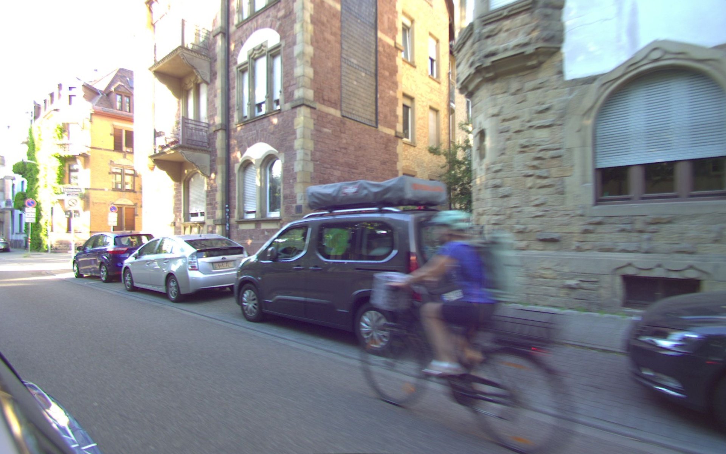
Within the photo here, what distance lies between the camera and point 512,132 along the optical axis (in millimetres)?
7363

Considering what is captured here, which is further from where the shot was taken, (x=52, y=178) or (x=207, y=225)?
(x=52, y=178)

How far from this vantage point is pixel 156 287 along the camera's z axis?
8885 millimetres

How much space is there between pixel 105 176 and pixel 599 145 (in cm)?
3619

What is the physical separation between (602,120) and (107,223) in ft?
118

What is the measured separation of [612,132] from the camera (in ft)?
21.1

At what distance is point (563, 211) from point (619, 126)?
1.61m

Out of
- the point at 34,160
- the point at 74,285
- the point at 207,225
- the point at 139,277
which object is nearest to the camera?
the point at 139,277

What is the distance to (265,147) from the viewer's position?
12.5 meters

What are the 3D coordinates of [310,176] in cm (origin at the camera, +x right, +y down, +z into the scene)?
(-144, -145, 1151)

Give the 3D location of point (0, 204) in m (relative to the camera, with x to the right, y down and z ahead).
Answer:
(-48.58, -2.84, 51.43)

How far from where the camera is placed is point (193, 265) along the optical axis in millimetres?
8158

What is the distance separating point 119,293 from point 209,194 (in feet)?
17.1

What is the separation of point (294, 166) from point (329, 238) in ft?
22.0

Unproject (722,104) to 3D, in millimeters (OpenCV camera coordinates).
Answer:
(5381, -1733, 5567)

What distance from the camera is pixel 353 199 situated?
525 cm

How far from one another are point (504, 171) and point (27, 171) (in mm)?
45351

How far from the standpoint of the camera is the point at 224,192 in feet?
45.7

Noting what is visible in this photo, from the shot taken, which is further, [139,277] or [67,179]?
[67,179]

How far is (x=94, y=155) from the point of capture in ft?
103

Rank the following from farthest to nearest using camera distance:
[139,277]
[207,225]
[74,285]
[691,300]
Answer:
[207,225]
[74,285]
[139,277]
[691,300]

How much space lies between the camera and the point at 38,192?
3291cm

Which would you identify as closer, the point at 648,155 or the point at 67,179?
the point at 648,155
